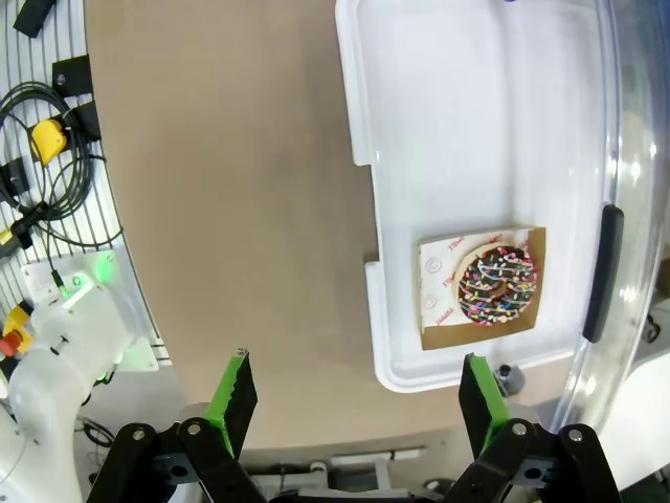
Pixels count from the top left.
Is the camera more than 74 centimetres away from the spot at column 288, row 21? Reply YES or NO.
NO.

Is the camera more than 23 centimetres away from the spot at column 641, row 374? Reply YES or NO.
YES.

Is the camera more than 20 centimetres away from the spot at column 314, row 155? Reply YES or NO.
YES.

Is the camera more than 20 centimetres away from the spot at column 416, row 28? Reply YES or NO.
YES.

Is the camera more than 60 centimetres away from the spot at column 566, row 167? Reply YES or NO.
NO.

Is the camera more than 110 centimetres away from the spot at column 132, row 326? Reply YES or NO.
NO.

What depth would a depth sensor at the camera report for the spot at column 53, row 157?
44.3 centimetres.

